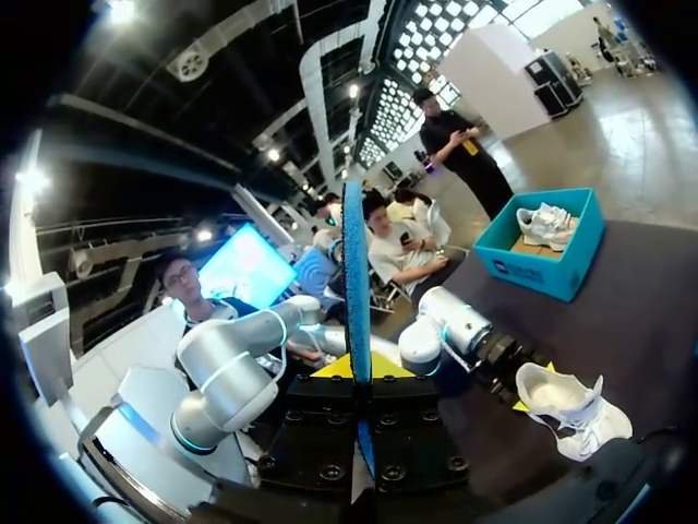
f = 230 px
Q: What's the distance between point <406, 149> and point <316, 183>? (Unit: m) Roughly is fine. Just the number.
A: 3.2
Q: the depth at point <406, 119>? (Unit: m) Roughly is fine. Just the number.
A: 5.9
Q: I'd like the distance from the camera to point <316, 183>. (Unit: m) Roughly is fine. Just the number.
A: 7.2
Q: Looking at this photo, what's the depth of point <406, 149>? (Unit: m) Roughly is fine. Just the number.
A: 6.5
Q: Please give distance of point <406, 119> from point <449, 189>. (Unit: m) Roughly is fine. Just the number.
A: 2.9
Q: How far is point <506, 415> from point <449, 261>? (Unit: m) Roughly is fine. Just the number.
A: 1.3
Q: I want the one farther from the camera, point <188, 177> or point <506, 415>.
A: point <188, 177>
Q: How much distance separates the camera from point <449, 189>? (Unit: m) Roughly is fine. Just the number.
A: 5.0
